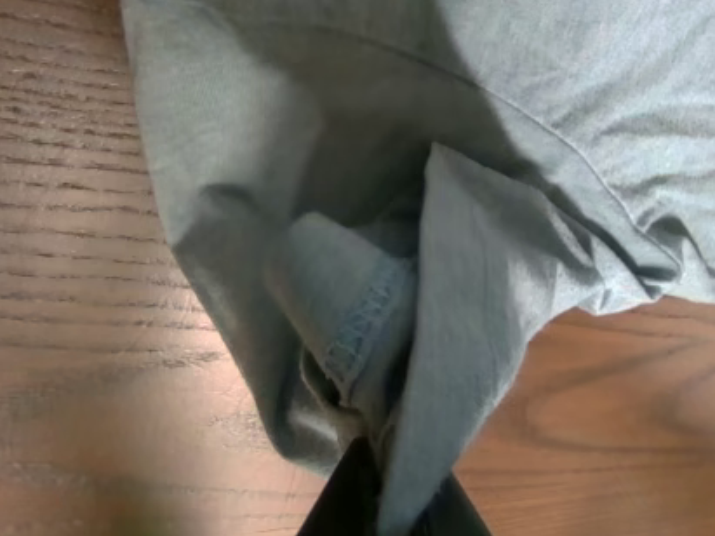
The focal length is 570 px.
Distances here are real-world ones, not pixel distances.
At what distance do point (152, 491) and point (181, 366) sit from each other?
0.06 m

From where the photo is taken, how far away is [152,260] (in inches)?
6.38

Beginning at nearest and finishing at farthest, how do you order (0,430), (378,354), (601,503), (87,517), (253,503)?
(378,354) → (0,430) → (87,517) → (253,503) → (601,503)

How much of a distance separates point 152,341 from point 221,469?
6.7 centimetres

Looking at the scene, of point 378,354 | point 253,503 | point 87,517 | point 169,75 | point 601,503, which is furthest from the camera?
point 601,503

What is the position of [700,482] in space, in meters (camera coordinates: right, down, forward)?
(0.216, 0.136, 0.340)

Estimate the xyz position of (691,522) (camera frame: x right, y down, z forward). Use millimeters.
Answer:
(229, 175, 370)

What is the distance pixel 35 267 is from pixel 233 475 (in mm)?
110

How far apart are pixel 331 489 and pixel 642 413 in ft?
0.84

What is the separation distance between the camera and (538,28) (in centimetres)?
15.2

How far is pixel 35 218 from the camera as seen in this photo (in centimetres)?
14.7

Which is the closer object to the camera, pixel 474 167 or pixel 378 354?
pixel 378 354

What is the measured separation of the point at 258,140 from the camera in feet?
0.49

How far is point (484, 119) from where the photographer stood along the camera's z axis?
0.538ft

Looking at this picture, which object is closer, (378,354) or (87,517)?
(378,354)

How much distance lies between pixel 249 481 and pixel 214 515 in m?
0.02

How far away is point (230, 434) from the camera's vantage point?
0.21 m

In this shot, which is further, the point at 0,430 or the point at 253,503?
the point at 253,503

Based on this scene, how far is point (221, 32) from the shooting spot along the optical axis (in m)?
0.13

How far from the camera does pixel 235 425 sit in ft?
0.67

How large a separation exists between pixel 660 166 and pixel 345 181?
0.11 m

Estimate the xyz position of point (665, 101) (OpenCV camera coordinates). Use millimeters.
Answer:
(100, -54, 176)

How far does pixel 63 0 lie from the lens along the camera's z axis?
0.406 feet
